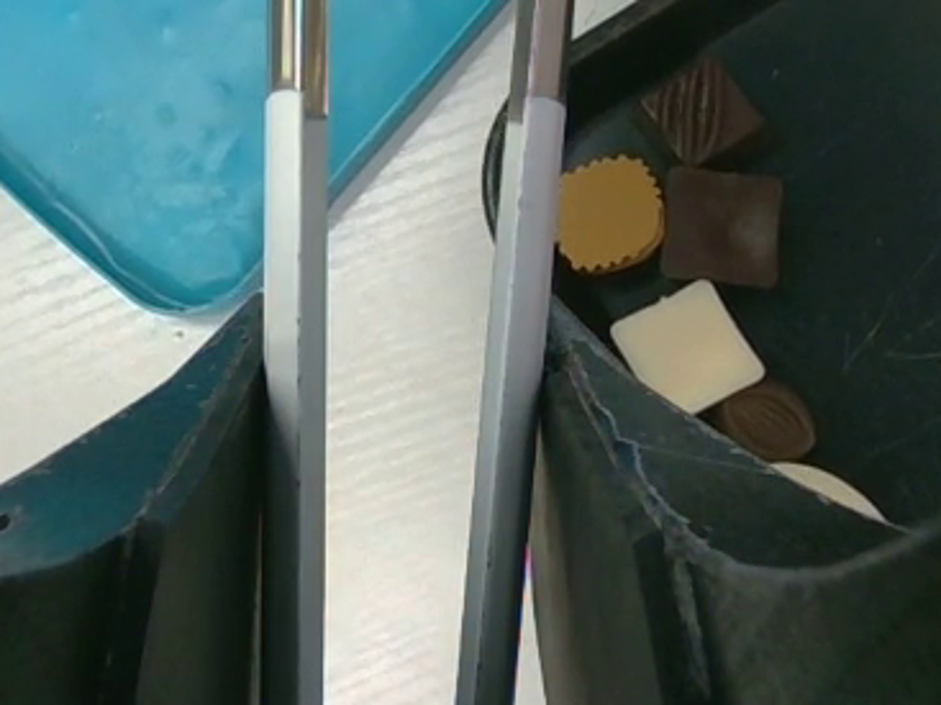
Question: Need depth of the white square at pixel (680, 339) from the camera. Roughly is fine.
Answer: Close to 26 cm.

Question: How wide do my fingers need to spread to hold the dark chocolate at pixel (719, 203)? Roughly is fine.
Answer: I'd estimate 3 cm.

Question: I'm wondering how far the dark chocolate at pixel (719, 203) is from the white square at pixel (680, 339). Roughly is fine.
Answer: I'd say 3 cm.

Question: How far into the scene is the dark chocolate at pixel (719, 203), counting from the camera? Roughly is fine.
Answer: The dark chocolate at pixel (719, 203) sits about 27 cm away.

